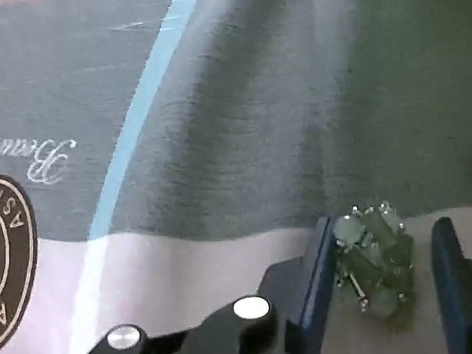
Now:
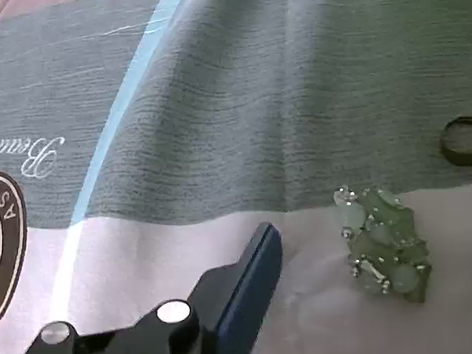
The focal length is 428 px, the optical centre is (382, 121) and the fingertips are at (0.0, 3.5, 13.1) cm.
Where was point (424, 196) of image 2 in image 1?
[462, 214]
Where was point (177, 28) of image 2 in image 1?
[201, 29]
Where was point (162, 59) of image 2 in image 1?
[188, 63]
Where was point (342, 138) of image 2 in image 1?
[381, 153]
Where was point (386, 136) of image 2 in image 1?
[424, 152]
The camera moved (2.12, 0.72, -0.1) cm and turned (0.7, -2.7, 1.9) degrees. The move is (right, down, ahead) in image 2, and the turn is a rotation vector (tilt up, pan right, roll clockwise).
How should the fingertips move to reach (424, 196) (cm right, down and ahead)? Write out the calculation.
Match in image 1: (462, 214)
Lens distortion: small
Without the rotation = (462, 214) rotated by (-0.7, 2.7, -1.9) degrees = (487, 217)
Parallax in x = 487 − 424 = 63 px
Pixels from centre = 487 − 382 = 105 px
Depth = (focal length × move right − pixels from centre × move ahead) ÷ parallax = (428 × 2.12 − 105 × (-0.1)) ÷ 63 = (907.36 − (-10.5)) ÷ 63 = 917.86 ÷ 63 = 14.6 cm
Right of the camera = (x − centre x) × depth ÷ focal length = (424 − 382) × 14.6 ÷ 428 = 1.4 cm
Down from the camera = (y − centre y) × depth ÷ focal length = (196 − 121) × 14.6 ÷ 428 = 2.6 cm
Offset = (right, down, depth) − fingertips = (1.4, 2.6, 14.6) − (0.0, 3.5, 13.1) = (1.4, -0.9, 1.5) cm
Between the fingers? no
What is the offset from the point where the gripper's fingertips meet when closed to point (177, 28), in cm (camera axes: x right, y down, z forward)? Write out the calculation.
Match in image 1: (201, 29)
Lens distortion: too large to triangulate
Depth ≈ 17.0 cm
Right of the camera ≈ -9.0 cm
Down from the camera ≈ -4.1 cm
Offset = (right, down, depth) − fingertips = (-9.0, -4.1, 17.0) − (0.0, 3.5, 13.1) = (-9.0, -7.6, 3.9) cm
Between the fingers? no
